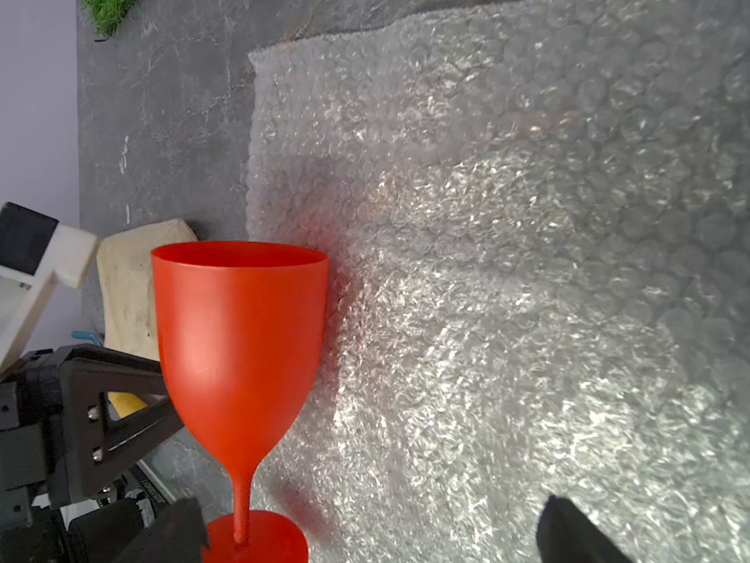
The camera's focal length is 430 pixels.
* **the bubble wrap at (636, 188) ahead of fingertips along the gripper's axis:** 3 inches
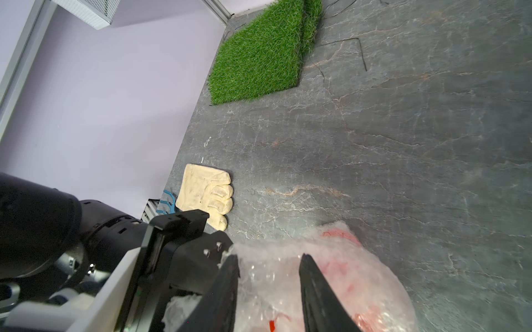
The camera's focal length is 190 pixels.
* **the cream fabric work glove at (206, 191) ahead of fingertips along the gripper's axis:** 14 inches
